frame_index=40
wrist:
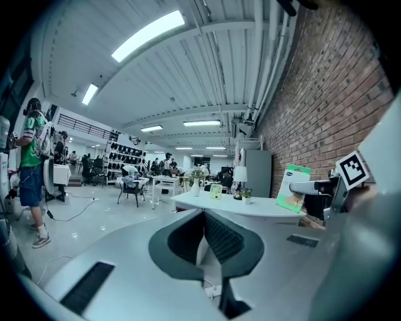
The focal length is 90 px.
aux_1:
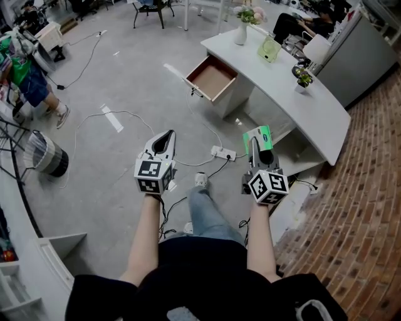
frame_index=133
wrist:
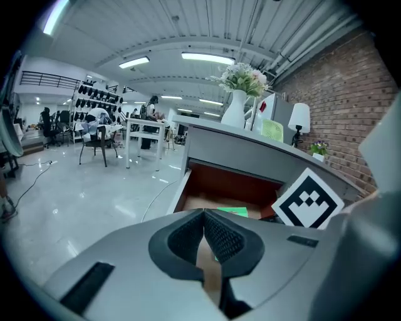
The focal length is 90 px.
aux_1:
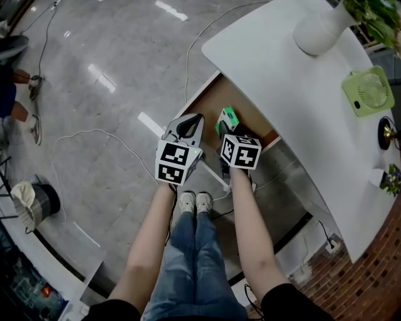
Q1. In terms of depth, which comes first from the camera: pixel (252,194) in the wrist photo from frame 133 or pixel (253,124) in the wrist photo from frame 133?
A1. pixel (252,194) in the wrist photo from frame 133

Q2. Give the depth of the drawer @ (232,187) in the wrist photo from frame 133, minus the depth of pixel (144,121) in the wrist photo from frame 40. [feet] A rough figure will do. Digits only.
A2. -10

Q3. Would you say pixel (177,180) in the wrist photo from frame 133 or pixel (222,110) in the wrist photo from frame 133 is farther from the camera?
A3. pixel (222,110) in the wrist photo from frame 133

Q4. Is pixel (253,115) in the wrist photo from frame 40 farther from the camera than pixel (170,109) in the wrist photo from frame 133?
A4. No.

